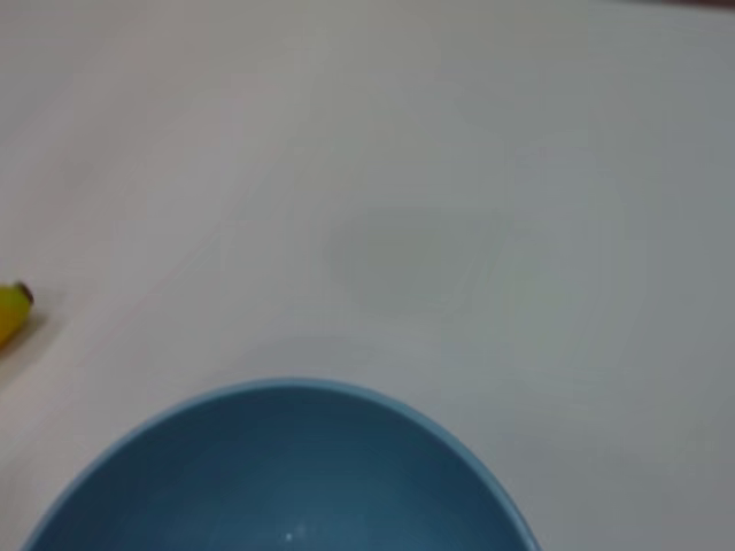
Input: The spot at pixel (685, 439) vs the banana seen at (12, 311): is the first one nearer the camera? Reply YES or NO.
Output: YES
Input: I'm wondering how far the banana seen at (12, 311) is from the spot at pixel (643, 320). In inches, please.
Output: roughly 11.3 inches
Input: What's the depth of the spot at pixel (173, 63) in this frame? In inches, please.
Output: roughly 19.0 inches
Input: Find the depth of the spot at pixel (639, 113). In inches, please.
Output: roughly 14.5 inches
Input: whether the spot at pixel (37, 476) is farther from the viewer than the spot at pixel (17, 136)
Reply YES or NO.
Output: NO
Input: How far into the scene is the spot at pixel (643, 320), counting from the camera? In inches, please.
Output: roughly 11.4 inches
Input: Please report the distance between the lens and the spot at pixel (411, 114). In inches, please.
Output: roughly 15.9 inches
